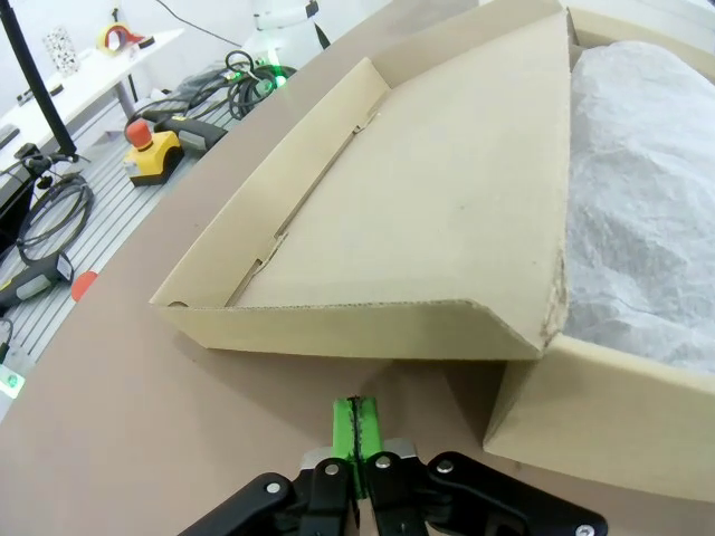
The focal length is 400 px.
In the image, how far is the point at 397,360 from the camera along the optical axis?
227mm

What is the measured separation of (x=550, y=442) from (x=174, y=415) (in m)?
0.205

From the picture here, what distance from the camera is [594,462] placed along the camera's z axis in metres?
0.145

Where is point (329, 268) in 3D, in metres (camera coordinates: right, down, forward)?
(-0.014, -0.005, 0.198)

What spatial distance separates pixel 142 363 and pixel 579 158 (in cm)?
31.2

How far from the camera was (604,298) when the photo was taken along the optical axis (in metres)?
0.153

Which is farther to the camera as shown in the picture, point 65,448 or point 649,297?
point 65,448

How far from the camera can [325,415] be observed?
8.39 inches

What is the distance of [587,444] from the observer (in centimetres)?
13.3

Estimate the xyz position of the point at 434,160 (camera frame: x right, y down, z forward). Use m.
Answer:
(0.039, -0.059, 0.197)

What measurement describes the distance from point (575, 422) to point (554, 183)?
0.270 feet

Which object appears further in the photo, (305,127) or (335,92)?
(335,92)

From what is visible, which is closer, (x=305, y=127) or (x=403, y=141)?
(x=403, y=141)

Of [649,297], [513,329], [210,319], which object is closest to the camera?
[513,329]

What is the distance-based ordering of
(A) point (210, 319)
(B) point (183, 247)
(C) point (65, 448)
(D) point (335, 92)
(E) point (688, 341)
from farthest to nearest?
(D) point (335, 92), (B) point (183, 247), (C) point (65, 448), (A) point (210, 319), (E) point (688, 341)

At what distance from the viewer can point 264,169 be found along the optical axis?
29.4cm

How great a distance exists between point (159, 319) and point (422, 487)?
0.240 m

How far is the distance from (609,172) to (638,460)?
154mm

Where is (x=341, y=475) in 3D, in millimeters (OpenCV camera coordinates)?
(-4, 48, 92)

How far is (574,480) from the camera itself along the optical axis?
16.9 cm

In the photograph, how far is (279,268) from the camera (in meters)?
0.256

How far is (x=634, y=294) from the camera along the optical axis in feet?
0.501

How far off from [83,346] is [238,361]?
141 millimetres
